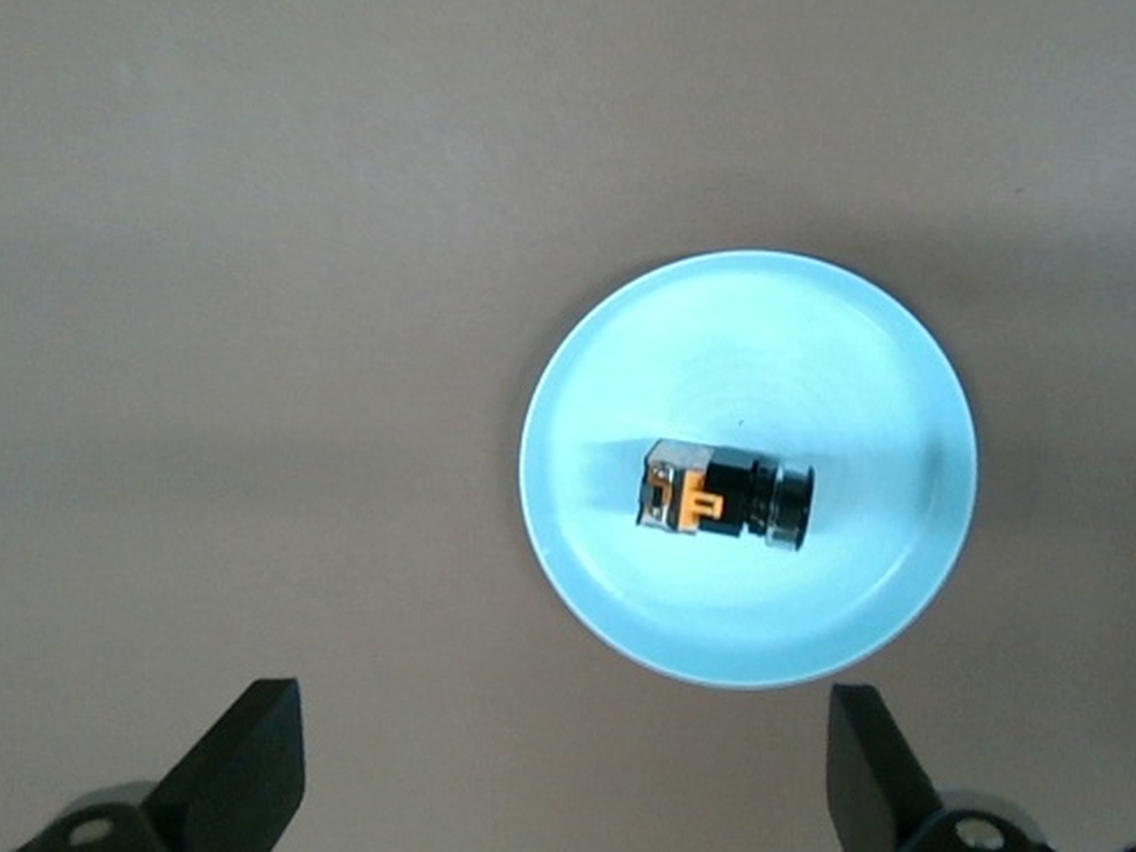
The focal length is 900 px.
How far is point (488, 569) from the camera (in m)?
0.404
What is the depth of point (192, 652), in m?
0.423
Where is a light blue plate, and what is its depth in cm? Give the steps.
Pixel: (765, 352)
Edges: (520, 469), (975, 469)
Span in pixels = 975 - 520 = 455 px
Real span ≈ 18.5 cm
Distance = focal length × real span / span in pixels = 900 × 18.5 / 455 = 36.6 cm
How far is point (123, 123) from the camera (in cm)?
37.3
